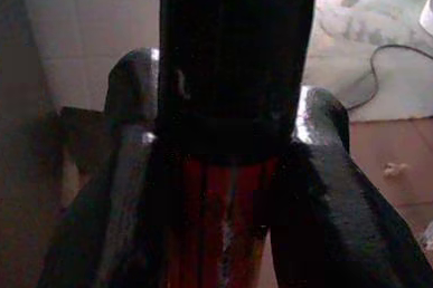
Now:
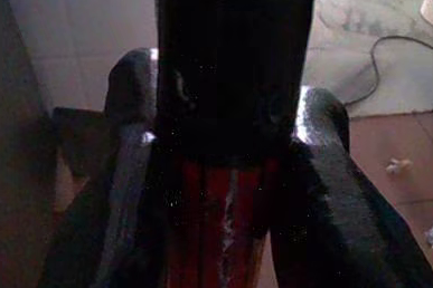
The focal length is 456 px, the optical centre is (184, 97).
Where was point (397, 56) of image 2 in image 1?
[396, 64]
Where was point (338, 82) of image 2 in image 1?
[337, 88]
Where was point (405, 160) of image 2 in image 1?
[402, 164]
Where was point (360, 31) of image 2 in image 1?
[360, 40]
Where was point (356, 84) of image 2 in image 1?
[355, 90]
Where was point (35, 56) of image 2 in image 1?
[45, 56]
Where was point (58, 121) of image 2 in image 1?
[65, 120]
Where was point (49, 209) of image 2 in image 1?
[56, 205]
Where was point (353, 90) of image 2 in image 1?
[351, 97]
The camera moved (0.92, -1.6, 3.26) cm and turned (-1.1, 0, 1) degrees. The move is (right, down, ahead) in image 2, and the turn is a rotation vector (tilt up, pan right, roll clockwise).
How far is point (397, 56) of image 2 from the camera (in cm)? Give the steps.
In image 1: (396, 64)
Lens distortion: small
Corrected for the turn = (396, 64) rotated by (1.1, 0, -1) degrees = (396, 51)
Shift in y = 51 − 56 = -5 px, too small to triangulate
Depth ≈ 141.5 cm
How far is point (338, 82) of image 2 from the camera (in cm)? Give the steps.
In image 1: (337, 88)
Lens distortion: small
Corrected for the turn = (337, 88) rotated by (1.1, 0, -1) degrees = (337, 77)
Shift in y = 77 − 82 = -5 px, too small to triangulate
Depth ≈ 132.4 cm
